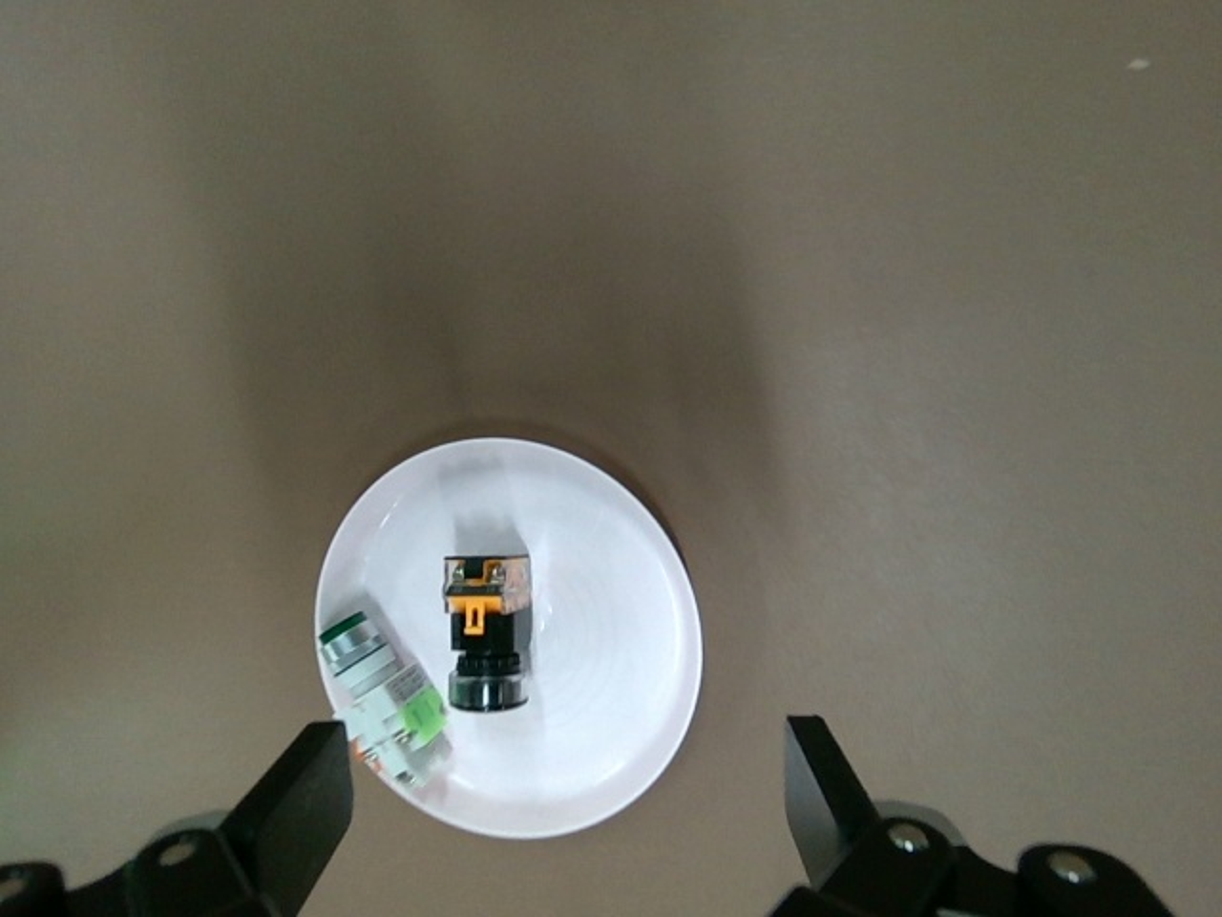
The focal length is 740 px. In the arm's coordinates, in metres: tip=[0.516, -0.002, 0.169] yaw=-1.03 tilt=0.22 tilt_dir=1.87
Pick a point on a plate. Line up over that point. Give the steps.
Plate: at (545, 768)
Where the gripper would land: (665, 574)
Error right in the image ≈ -0.059 m
Error up in the image ≈ -0.096 m
Image right, in the arm's axes = (cos(yaw), sin(yaw)) = (cos(-1.03), sin(-1.03)) = (0.515, -0.857)
Image up, in the arm's axes = (-sin(yaw), cos(yaw)) = (0.857, 0.515)
Move = error right × image right + error up × image up = -0.059 × (0.515, -0.857) + (-0.096) × (0.857, 0.515) = (-0.113, 0.001) m
Target = tip + move = (0.516, -0.002) + (-0.113, 0.001) = (0.403, -0.001) m
Distance to move = √((-0.113)² + 0.001²) = 0.113 m
Lined up before moving (within 0.02 m)? 0.113 ≥ 0.02, so no
